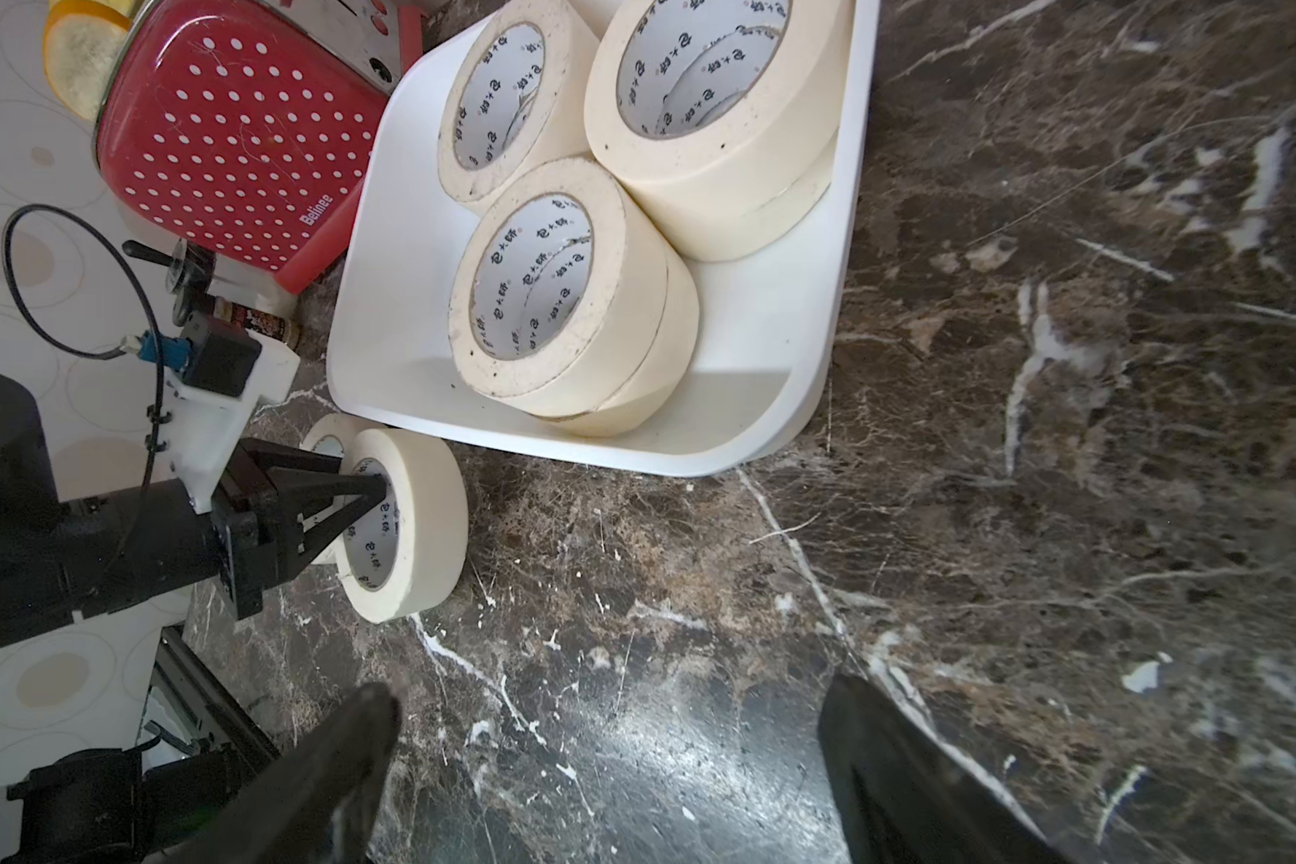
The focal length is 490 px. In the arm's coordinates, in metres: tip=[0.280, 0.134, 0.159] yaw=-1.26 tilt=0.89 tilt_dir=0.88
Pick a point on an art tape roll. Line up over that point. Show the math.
Art tape roll: at (510, 92)
Where the gripper would land: (804, 627)
Gap right in the image ~ -0.140 m
Gap up in the image ~ 0.295 m
Image right, in the arm's axes = (cos(yaw), sin(yaw)) = (cos(-1.26), sin(-1.26)) = (0.306, -0.952)
Image up, in the arm's axes = (-sin(yaw), cos(yaw)) = (0.952, 0.306)
Move = gap right * image right + gap up * image up = -0.140 * (0.306, -0.952) + 0.295 * (0.952, 0.306) = (0.238, 0.224) m
New position = tip + move = (0.280, 0.134) + (0.238, 0.224) = (0.518, 0.358) m
Length of the move = sqrt(0.238**2 + 0.224**2) = 0.327 m
Lined up before moving (within 0.02 m)? 0.327 >= 0.02, so no
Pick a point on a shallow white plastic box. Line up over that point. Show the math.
Shallow white plastic box: at (743, 399)
Where the gripper would land: (804, 627)
Gap right in the image ~ -0.020 m
Gap up in the image ~ 0.099 m
Image right, in the arm's axes = (cos(yaw), sin(yaw)) = (cos(-1.26), sin(-1.26)) = (0.306, -0.952)
Image up, in the arm's axes = (-sin(yaw), cos(yaw)) = (0.952, 0.306)
Move = gap right * image right + gap up * image up = -0.020 * (0.306, -0.952) + 0.099 * (0.952, 0.306) = (0.088, 0.049) m
New position = tip + move = (0.280, 0.134) + (0.088, 0.049) = (0.368, 0.183) m
Length of the move = sqrt(0.088**2 + 0.049**2) = 0.101 m
Lined up before moving (within 0.02 m)? 0.101 >= 0.02, so no
